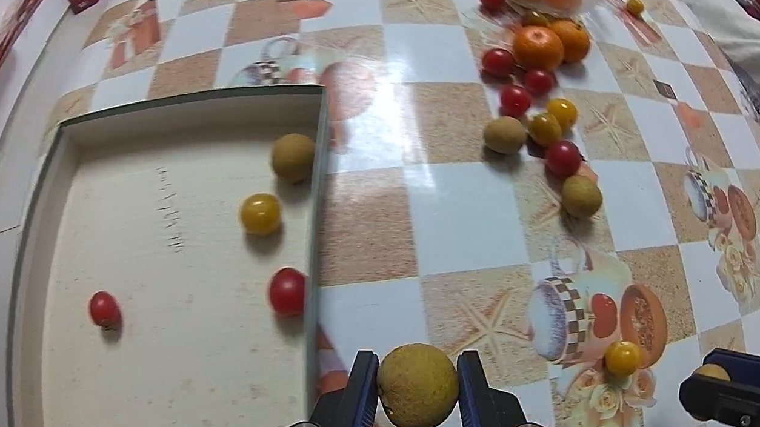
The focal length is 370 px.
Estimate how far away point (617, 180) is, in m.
0.230
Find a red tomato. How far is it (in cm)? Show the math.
Pixel: (288, 285)
Edges: (287, 267), (287, 316)
Size in pixels = 316 - 267 = 49 px
Physical size ≈ 2.3 cm
Depth = focal length · physical size / size in pixels = 370 · 2.3 / 49 = 17.4 cm
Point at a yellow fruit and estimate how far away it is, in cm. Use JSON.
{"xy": [261, 209], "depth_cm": 17.5}
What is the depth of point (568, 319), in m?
0.200
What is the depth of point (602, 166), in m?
0.231
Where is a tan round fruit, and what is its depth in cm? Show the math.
Pixel: (416, 375)
Edges: (380, 395), (457, 379)
Size in pixels = √((457 - 380)² + (395 - 379)²) = 79 px
Physical size ≈ 2.4 cm
Depth = focal length · physical size / size in pixels = 370 · 2.4 / 79 = 11.2 cm
